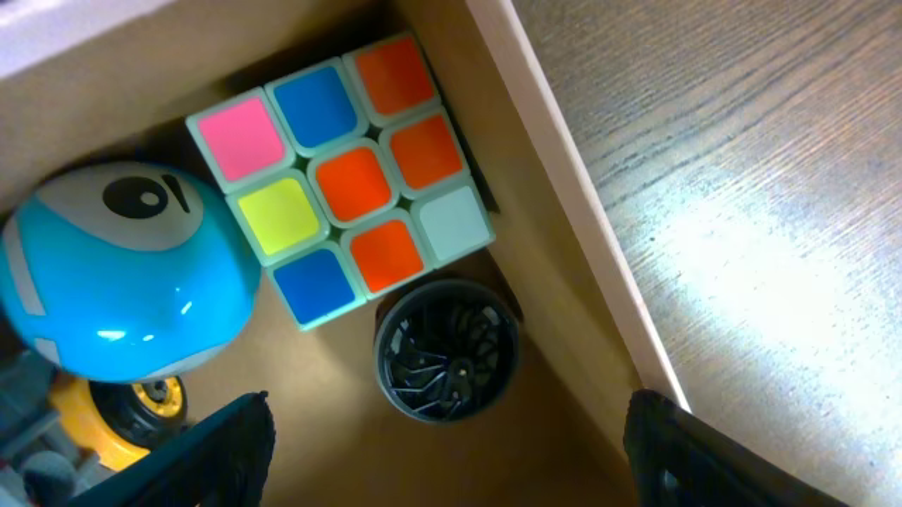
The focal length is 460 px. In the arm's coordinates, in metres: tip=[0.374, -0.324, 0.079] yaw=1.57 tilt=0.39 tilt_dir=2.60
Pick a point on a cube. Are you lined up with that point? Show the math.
Cube: at (236, 128)
Going straight down, the gripper lands at: (411, 332)
Gap right in the image ≈ -0.045 m
Gap up in the image ≈ 0.060 m
Image right, in the arm's axes = (cos(yaw), sin(yaw)) = (cos(1.57), sin(1.57)) = (0.001, 1.000)
Image up, in the arm's axes = (-sin(yaw), cos(yaw)) = (-1.000, 0.001)
Move = gap right × image right + gap up × image up = -0.045 × (0.001, 1.000) + 0.060 × (-1.000, 0.001) = (-0.060, -0.045) m
Goal = tip + move = (0.374, -0.324) + (-0.060, -0.045) = (0.314, -0.369) m
Distance to move = √((-0.060)² + (-0.045)²) = 0.075 m
Lined up (within 0.02 m)? 0.075 ≥ 0.02, so no
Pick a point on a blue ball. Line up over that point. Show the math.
Blue ball: at (130, 268)
Going straight down, the gripper lands at: (411, 332)
Gap right in the image ≈ -0.070 m
Gap up in the image ≈ 0.028 m
Image right, in the arm's axes = (cos(yaw), sin(yaw)) = (cos(1.57), sin(1.57)) = (0.001, 1.000)
Image up, in the arm's axes = (-sin(yaw), cos(yaw)) = (-1.000, 0.001)
Move = gap right × image right + gap up × image up = -0.070 × (0.001, 1.000) + 0.028 × (-1.000, 0.001) = (-0.028, -0.070) m
Goal = tip + move = (0.374, -0.324) + (-0.028, -0.070) = (0.346, -0.394) m
Distance to move = √((-0.028)² + (-0.070)²) = 0.075 m
Lined up already (within 0.02 m)? 0.075 ≥ 0.02, so no
